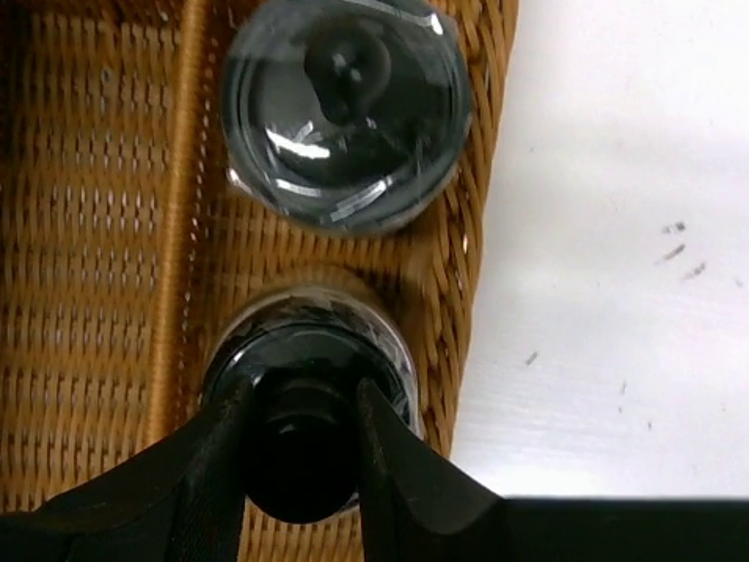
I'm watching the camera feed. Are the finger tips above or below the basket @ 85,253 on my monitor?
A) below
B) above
A
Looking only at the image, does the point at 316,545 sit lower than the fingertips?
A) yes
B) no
A
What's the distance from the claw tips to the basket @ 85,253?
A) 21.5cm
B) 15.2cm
B
